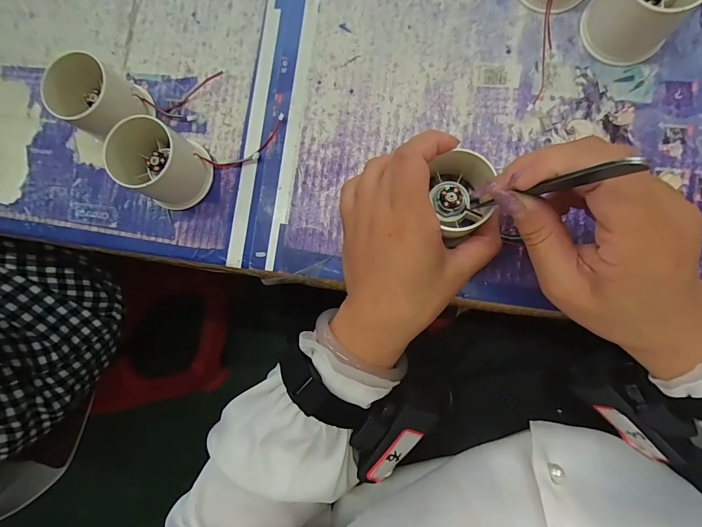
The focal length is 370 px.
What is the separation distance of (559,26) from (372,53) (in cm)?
13.7

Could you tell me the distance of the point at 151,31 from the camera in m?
0.306

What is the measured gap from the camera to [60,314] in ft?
1.478

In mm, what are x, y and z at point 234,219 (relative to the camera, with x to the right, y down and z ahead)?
(-91, -34, 286)

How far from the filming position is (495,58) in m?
0.272

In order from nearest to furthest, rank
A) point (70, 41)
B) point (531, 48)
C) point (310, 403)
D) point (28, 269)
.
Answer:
point (310, 403), point (531, 48), point (70, 41), point (28, 269)

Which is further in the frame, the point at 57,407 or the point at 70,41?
the point at 57,407

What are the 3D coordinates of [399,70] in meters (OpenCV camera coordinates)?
(0.037, -0.148, 0.280)

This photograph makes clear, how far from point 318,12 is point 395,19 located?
61mm

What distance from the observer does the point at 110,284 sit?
0.513 meters

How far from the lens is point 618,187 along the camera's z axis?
5.48 inches

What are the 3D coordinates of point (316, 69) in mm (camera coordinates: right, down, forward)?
(-27, -153, 287)

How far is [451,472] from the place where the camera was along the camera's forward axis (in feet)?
0.710

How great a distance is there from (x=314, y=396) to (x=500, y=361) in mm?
150

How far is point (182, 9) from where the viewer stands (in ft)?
0.998

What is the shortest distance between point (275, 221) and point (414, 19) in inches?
7.43

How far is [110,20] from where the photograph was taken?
31.3cm

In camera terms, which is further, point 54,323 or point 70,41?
point 54,323

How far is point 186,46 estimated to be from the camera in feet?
0.989

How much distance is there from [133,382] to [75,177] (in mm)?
770

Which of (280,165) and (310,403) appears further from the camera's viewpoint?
(280,165)

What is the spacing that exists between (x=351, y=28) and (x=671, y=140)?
0.244 m

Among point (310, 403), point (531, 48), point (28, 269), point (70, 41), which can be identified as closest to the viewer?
point (310, 403)
